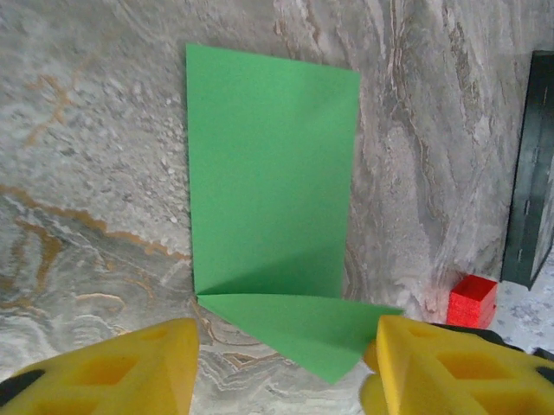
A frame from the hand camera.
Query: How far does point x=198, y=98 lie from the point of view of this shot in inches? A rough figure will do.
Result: approx. 5 inches
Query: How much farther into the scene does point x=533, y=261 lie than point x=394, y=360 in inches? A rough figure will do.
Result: approx. 17 inches
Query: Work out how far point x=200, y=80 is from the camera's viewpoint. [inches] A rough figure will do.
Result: approx. 5 inches
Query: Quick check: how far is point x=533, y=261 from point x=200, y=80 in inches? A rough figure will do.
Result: approx. 23 inches
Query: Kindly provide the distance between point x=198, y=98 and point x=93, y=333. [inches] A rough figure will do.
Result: approx. 3 inches
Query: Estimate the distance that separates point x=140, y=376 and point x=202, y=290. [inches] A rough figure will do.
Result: approx. 3 inches
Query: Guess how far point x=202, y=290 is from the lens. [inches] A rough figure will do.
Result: approx. 6 inches
